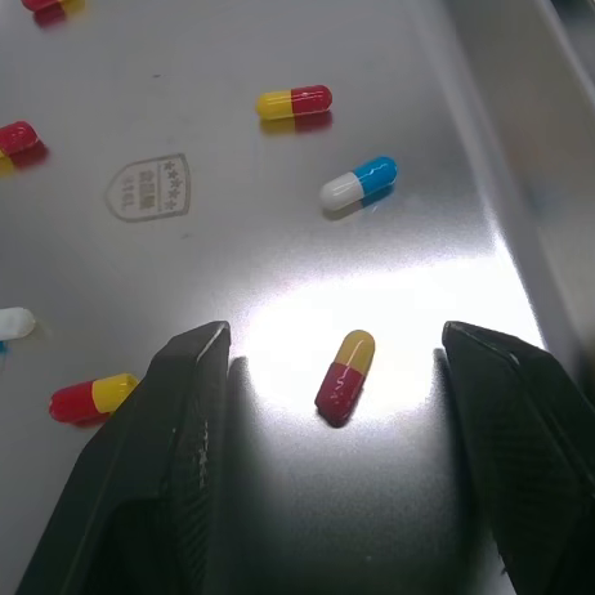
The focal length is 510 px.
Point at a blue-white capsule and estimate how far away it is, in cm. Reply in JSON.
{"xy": [375, 175], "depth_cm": 12.1}
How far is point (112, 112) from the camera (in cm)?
14.9
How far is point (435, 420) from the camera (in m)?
0.103
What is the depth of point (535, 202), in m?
0.113
